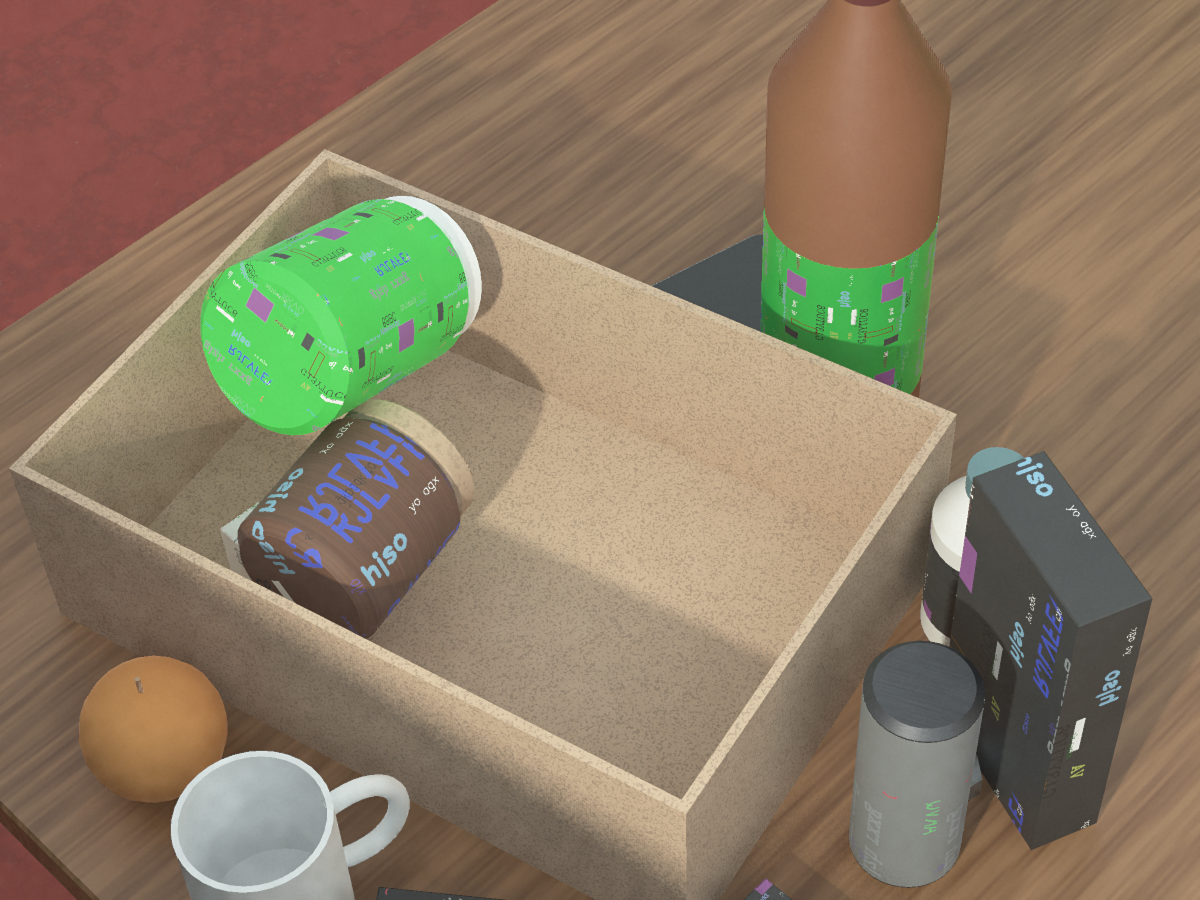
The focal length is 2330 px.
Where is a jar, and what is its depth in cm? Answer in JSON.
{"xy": [339, 312], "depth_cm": 110.7}
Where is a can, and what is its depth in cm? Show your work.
Pixel: (914, 762)
Edges: (856, 754), (972, 773)
Apparent size = √((972 − 856)² + (773 − 754)²) = 118 px
True size ≈ 5.2 cm
Depth = focal length × true size / apparent size = 2330 × 5.2 / 118 = 102.7 cm
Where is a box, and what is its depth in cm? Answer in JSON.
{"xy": [1046, 644], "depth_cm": 101.0}
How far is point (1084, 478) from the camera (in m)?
1.26
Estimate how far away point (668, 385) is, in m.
1.24
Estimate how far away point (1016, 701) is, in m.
1.07
